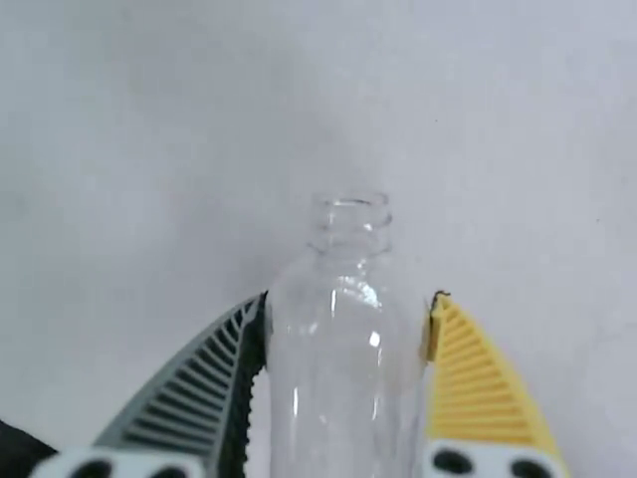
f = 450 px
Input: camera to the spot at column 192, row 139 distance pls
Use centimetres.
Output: The depth is 19.2 cm.
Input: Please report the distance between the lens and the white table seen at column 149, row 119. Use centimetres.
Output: 19.4 cm from the camera.
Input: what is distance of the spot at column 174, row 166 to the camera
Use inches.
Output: I'd estimate 7.7 in.
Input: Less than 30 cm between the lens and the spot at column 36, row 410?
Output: Yes.
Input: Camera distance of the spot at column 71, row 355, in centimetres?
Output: That's 22.1 cm.
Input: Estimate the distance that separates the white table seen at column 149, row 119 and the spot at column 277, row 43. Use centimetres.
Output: I get 6.4 cm.
